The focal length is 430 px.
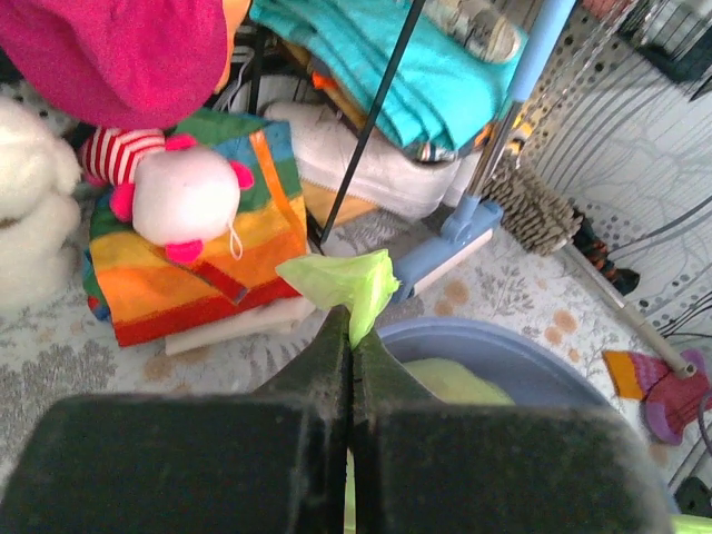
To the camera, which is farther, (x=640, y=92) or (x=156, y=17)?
(x=640, y=92)

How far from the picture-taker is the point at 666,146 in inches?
26.10

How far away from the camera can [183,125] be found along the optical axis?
1.736ft

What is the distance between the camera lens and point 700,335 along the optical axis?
0.726m

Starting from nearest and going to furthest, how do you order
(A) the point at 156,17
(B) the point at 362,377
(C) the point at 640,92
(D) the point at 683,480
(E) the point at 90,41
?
(B) the point at 362,377 → (E) the point at 90,41 → (A) the point at 156,17 → (D) the point at 683,480 → (C) the point at 640,92

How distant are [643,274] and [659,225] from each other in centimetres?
9.7

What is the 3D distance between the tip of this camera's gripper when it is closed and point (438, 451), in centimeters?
11.8

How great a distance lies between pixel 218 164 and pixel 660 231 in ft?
2.310

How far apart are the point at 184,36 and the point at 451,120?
0.252 meters

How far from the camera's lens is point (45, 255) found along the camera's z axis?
423mm

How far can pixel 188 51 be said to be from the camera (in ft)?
1.144

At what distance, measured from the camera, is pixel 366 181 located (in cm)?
58.6

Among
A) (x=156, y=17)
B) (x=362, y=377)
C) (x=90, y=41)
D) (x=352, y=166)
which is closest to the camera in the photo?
(x=362, y=377)

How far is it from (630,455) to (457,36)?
0.523 meters

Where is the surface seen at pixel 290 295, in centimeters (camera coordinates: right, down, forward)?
(-7.7, 2.5, 51.1)

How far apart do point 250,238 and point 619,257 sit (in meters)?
0.664

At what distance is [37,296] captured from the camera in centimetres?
44.6

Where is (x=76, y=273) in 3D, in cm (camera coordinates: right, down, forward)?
(-32.0, -0.1, 49.0)

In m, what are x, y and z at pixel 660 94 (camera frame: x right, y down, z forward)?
(0.459, -0.272, 0.645)

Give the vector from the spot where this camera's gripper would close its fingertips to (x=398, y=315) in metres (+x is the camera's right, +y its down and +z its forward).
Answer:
(0.060, 0.041, 0.443)

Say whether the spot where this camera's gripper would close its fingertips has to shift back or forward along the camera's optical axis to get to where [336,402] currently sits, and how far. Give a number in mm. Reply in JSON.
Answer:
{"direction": "back", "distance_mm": 74}

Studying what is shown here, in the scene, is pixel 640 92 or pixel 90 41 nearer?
pixel 90 41

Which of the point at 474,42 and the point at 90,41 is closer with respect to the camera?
the point at 90,41

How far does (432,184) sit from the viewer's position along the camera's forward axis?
58.9cm

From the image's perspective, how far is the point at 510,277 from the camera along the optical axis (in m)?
0.690

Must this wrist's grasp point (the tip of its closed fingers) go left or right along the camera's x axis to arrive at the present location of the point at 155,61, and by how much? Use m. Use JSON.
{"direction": "left", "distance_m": 0.157}

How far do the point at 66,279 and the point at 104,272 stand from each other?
0.227 ft
